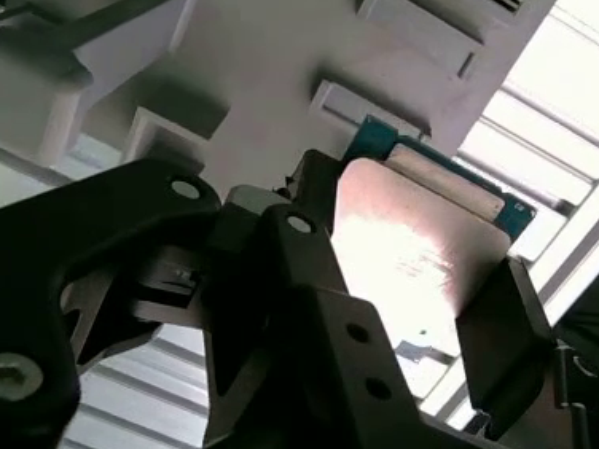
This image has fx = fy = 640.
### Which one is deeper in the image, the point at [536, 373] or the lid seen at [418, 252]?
lid seen at [418, 252]

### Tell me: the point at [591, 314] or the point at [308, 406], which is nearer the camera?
point at [308, 406]

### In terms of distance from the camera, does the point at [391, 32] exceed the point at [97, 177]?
yes

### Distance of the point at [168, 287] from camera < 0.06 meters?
no

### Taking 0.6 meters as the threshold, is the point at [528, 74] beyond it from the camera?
no

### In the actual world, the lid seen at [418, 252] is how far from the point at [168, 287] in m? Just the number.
0.06

